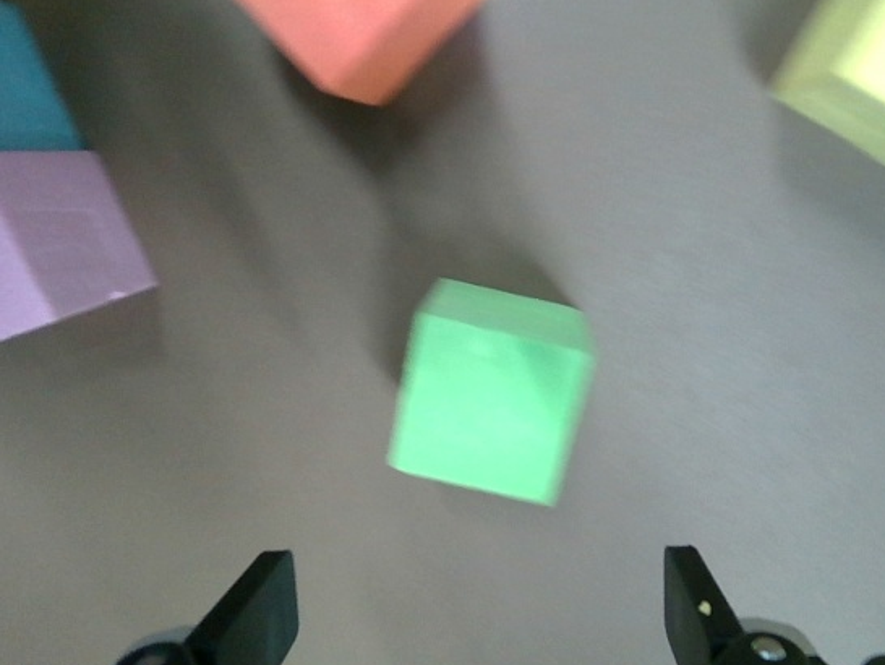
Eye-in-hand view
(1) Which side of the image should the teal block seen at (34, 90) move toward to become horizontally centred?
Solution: right
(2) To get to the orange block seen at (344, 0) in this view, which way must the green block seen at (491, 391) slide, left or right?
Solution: left
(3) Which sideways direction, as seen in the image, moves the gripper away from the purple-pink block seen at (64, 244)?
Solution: right
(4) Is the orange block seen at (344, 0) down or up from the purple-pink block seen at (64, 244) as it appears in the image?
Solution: up
